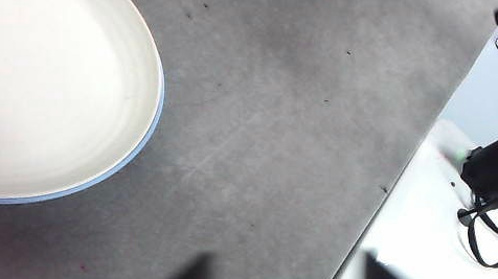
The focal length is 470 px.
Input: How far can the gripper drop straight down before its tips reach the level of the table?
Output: 22.6 cm
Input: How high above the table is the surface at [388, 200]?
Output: 0.0 cm
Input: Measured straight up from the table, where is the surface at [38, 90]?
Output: 2.8 cm
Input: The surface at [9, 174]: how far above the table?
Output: 3.6 cm
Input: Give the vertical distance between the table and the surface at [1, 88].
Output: 2.7 cm
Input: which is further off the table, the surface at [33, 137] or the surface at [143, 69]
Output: The surface at [143, 69]
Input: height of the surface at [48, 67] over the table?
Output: 3.0 cm
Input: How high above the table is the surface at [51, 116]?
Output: 2.8 cm
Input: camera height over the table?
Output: 33.4 cm
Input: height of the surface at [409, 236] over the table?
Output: 0.0 cm
